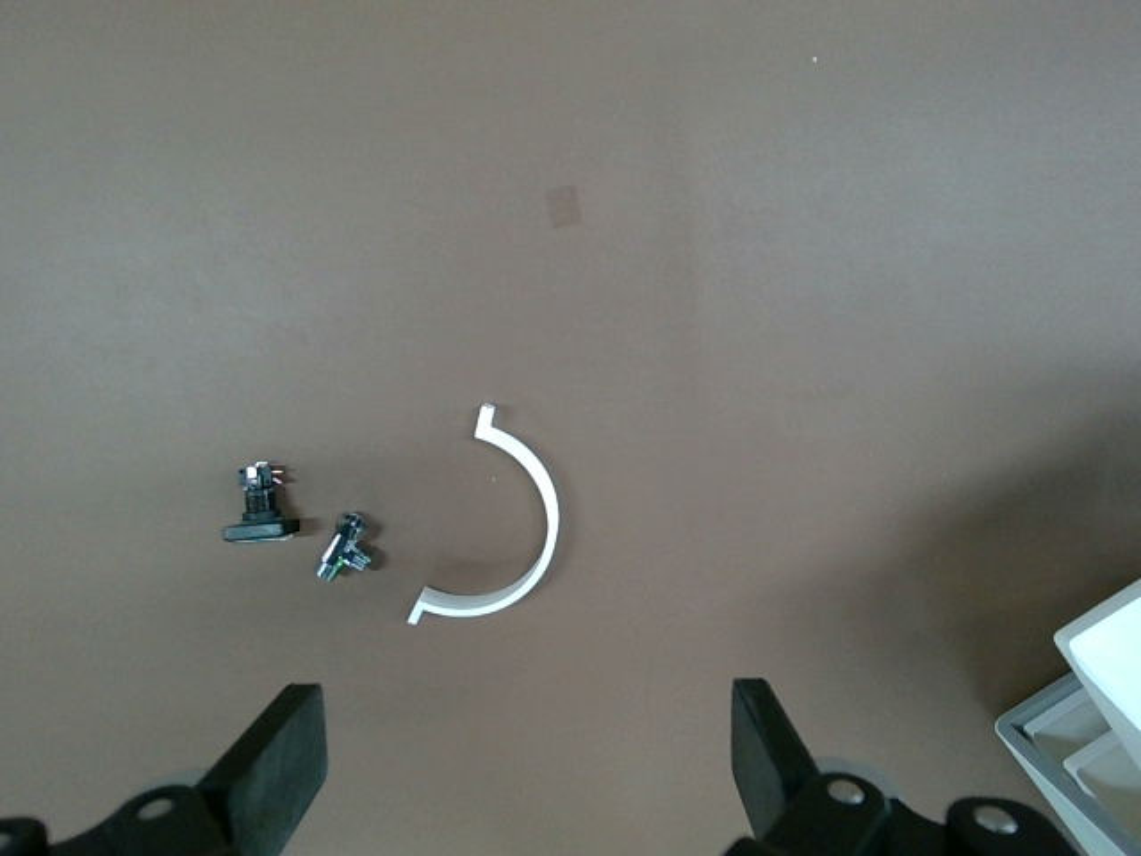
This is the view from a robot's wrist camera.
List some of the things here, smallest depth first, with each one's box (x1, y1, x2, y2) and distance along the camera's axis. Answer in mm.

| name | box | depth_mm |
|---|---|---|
| small metal connector | [223, 462, 300, 542] | 572 |
| small metal connector | [316, 512, 371, 581] | 575 |
| white curved plastic part | [408, 403, 560, 624] | 584 |

